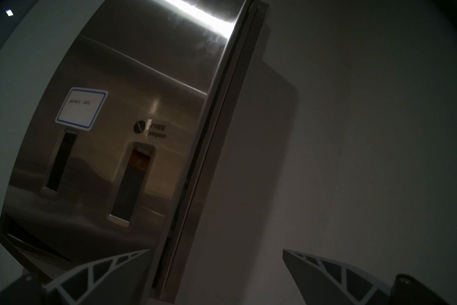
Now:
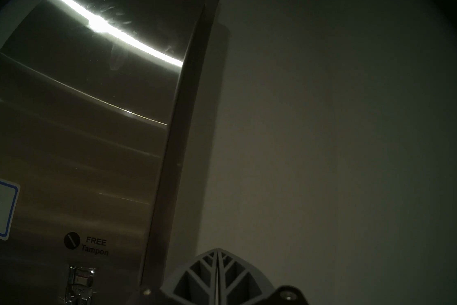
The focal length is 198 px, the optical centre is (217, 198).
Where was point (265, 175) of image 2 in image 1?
[288, 145]
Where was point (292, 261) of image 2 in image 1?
[298, 206]
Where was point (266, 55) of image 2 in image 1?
[302, 58]
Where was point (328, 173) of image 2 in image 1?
[333, 152]
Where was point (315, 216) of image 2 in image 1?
[319, 180]
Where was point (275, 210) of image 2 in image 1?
[291, 170]
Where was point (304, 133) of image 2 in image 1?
[321, 120]
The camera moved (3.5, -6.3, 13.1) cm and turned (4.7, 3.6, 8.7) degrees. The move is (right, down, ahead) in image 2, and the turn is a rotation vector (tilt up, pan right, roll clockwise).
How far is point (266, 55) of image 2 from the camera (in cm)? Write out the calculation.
Same point in image 1: (302, 58)
Lens distortion: too large to triangulate
Depth ≈ 33.5 cm
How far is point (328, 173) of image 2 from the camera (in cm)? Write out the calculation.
Same point in image 1: (333, 152)
Lens distortion: too large to triangulate
Depth ≈ 31.1 cm
